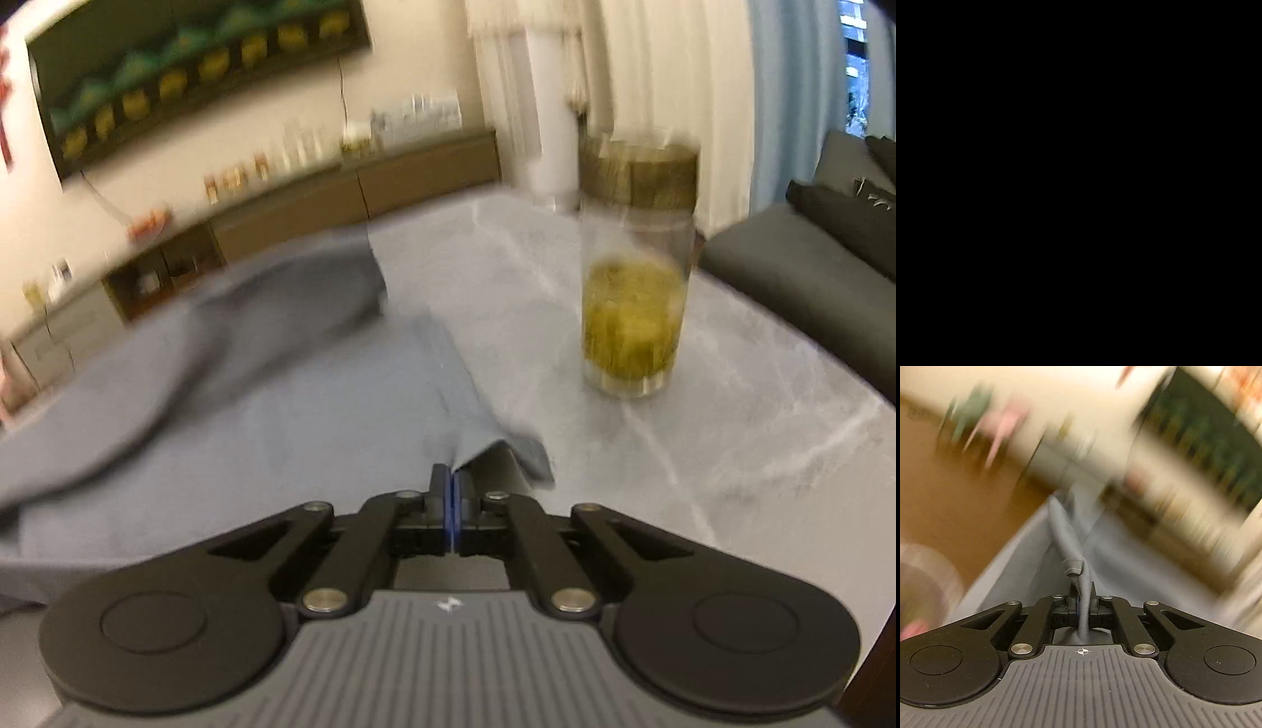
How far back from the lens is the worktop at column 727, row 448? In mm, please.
~230 mm
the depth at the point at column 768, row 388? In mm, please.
~257 mm
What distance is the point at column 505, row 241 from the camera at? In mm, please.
~500 mm
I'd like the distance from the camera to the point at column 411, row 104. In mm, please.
~1750 mm
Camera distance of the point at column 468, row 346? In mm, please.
~358 mm
